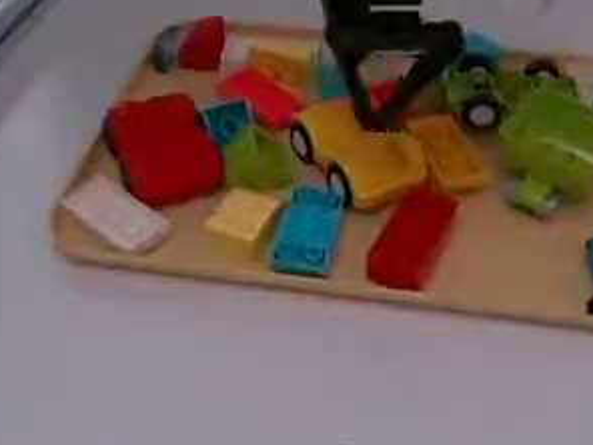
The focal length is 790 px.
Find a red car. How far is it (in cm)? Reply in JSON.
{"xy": [159, 143], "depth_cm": 50.0}
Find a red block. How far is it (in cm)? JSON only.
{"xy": [405, 253], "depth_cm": 44.1}
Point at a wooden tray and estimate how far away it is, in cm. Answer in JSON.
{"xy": [511, 265], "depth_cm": 46.3}
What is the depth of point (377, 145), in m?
0.510
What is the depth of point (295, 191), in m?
0.477
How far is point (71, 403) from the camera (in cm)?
39.0
